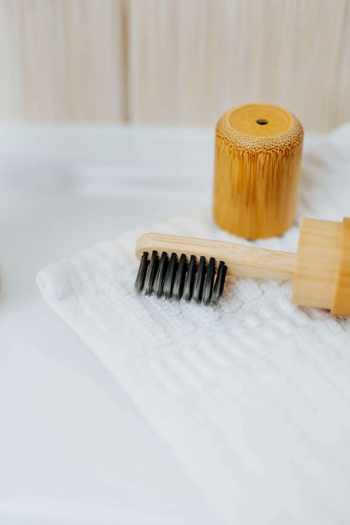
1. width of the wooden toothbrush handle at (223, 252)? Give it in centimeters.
1.0 cm
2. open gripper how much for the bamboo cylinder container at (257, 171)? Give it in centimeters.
About 2.7 cm.
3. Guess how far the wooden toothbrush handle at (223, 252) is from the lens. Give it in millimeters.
I'd estimate 232 mm.
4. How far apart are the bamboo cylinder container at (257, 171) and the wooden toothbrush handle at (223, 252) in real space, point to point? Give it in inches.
Around 1.1 in, point to point.
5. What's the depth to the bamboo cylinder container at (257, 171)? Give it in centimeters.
23.7 cm.
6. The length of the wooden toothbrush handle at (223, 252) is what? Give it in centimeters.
Estimated 4.9 cm.
